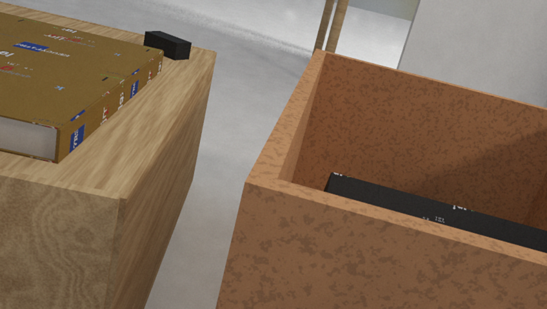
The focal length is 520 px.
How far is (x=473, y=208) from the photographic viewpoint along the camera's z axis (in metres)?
0.612

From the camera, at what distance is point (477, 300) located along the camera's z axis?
0.220 meters

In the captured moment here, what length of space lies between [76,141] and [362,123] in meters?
0.369

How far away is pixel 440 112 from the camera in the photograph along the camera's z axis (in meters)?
0.581

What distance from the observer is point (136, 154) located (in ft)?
1.035

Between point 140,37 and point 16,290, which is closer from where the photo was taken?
point 16,290

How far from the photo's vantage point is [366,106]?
0.591 m

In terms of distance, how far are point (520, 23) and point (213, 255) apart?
1098mm

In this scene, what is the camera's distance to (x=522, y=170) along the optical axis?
1.930 feet

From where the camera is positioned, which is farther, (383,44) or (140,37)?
(383,44)

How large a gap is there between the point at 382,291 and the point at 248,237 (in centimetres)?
6.3

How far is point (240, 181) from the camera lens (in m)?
0.740

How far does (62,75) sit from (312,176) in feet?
1.133

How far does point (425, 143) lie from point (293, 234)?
1.346ft

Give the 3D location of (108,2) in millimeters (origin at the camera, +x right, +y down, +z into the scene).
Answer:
(-605, -558, 1890)

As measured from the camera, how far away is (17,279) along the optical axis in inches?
10.96

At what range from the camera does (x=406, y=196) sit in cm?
39.8

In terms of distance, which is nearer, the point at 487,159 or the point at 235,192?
the point at 487,159

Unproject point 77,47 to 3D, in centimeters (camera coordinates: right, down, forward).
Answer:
(-16.4, -9.0, 43.2)

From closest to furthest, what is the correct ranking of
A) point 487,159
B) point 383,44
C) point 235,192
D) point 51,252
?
point 51,252
point 487,159
point 235,192
point 383,44

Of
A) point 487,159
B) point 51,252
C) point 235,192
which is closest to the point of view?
point 51,252

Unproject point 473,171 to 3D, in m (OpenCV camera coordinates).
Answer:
(0.231, 0.020, 0.597)

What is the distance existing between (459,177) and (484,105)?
0.290 ft
